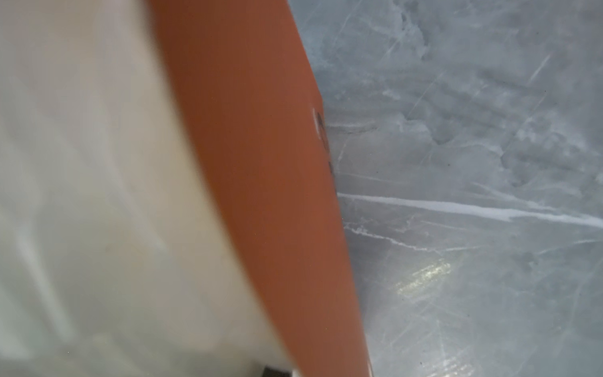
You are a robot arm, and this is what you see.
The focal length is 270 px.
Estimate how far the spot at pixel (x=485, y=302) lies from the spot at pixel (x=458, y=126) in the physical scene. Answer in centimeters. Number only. 8.3
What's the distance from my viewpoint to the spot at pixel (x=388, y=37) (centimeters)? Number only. 13.5
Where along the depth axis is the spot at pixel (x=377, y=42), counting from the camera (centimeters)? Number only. 13.6
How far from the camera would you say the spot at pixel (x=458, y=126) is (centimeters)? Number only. 13.1
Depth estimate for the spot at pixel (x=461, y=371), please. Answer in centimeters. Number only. 13.1
